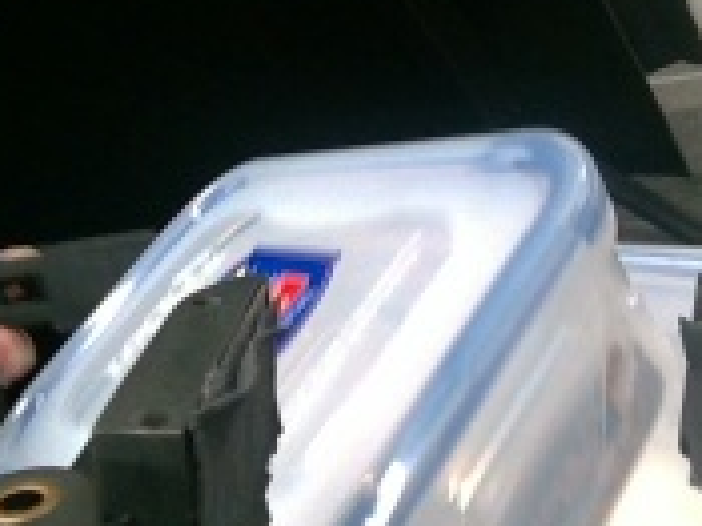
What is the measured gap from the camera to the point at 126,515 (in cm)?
7.1

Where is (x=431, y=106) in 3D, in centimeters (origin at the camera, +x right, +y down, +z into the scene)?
(13.9, -26.4, 148.3)

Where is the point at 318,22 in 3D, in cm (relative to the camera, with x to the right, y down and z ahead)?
(-4.6, -36.4, 134.3)

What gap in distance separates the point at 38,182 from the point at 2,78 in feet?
0.432

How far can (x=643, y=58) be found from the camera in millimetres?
2003

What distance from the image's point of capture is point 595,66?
1342 millimetres

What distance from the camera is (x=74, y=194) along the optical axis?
116.0 centimetres

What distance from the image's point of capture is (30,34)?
109.9 centimetres

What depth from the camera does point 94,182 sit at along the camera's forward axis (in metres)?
1.174

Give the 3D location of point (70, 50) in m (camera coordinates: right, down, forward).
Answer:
(-0.351, -0.267, 1.132)

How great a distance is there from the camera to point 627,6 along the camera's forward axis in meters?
1.933

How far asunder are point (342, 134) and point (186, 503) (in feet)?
4.427

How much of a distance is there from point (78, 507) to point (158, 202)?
3.912 feet

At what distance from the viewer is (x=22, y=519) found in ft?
0.216

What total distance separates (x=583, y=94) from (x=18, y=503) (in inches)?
55.91

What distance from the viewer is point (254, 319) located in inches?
3.64
